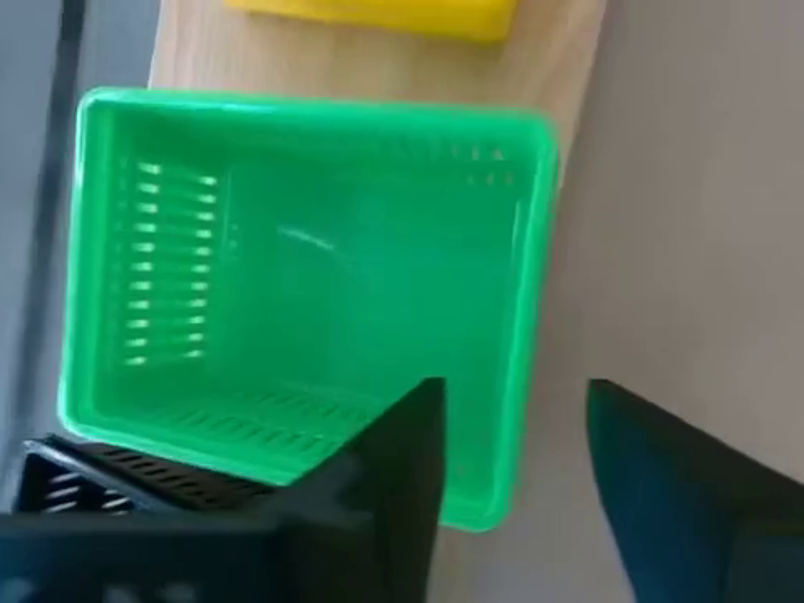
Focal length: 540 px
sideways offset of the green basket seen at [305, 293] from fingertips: 8.1 centimeters left
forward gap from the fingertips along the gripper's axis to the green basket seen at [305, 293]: 12.5 centimeters
